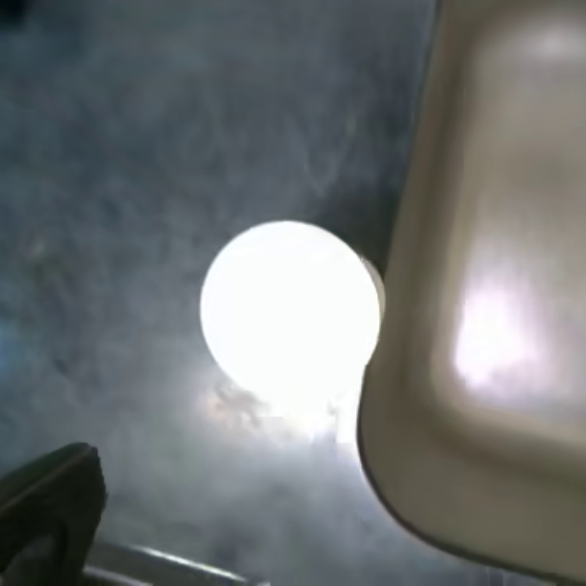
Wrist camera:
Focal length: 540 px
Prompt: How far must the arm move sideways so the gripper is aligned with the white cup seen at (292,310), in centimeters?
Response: I'd say 3.0 cm to the left.

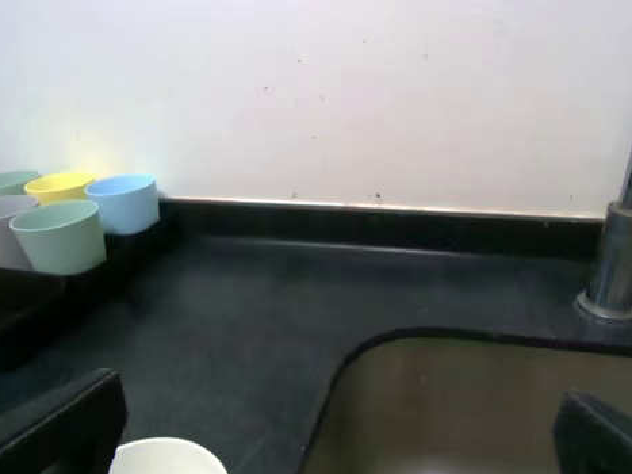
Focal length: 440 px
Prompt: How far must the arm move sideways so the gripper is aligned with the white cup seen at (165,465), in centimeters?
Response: I'd say 7.6 cm to the left.

